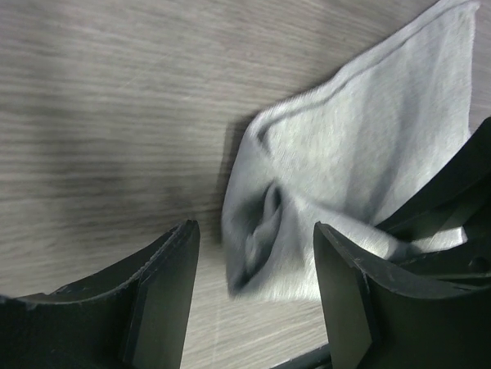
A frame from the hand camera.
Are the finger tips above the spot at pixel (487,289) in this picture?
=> Yes.
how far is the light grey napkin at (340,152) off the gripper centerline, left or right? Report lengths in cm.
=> Roughly 5.2 centimeters to the right.
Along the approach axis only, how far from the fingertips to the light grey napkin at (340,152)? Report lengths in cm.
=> It's 6.1 centimeters.
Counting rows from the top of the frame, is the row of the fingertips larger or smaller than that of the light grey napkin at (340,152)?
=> The row number is larger for the fingertips.
